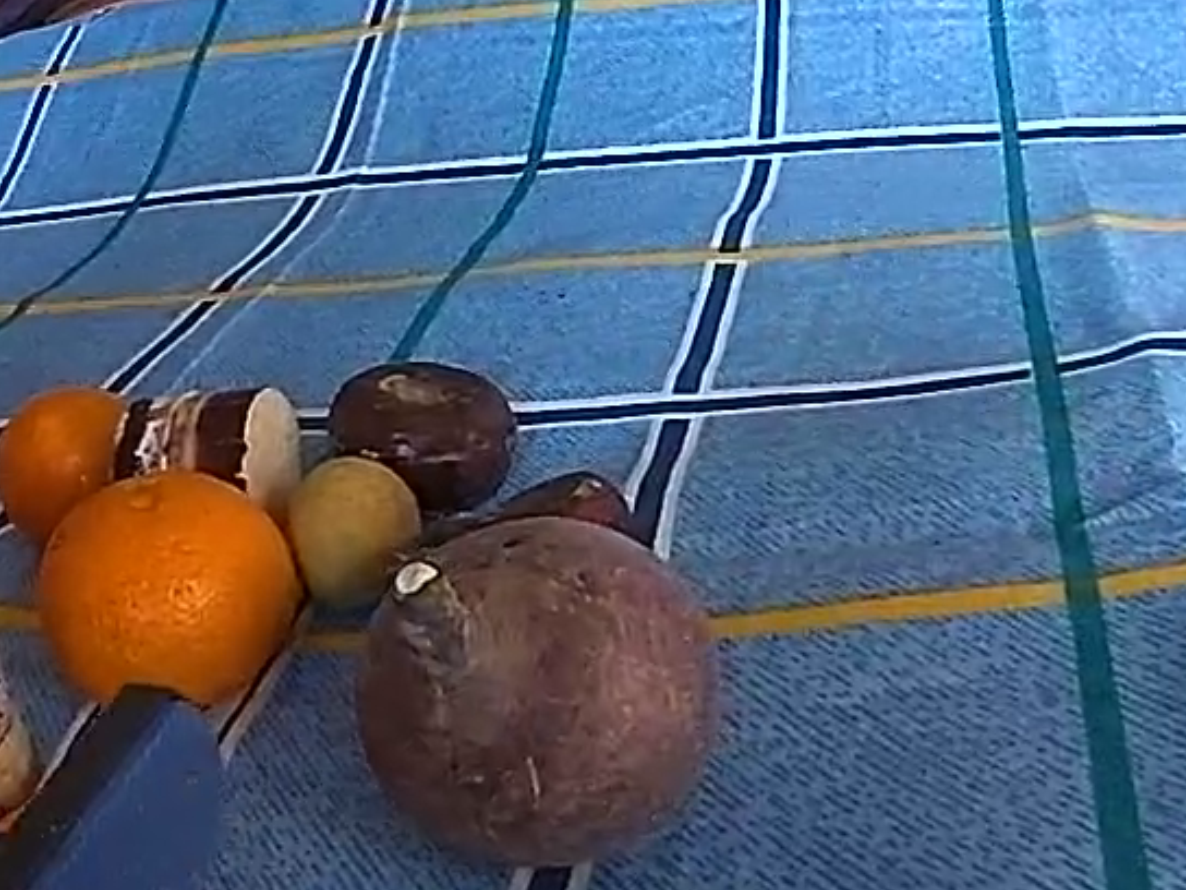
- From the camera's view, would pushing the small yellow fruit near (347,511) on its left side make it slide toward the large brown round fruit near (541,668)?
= yes
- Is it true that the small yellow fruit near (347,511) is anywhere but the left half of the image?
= no
